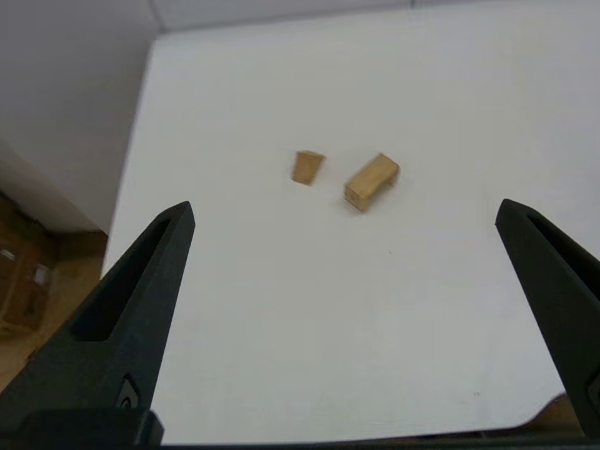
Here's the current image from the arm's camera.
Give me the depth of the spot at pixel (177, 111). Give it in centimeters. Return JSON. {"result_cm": 56.2}
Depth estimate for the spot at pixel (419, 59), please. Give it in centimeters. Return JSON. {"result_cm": 56.5}
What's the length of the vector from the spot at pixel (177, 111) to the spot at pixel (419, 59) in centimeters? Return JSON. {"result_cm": 34.7}
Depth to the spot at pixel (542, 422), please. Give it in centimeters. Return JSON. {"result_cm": 32.5}
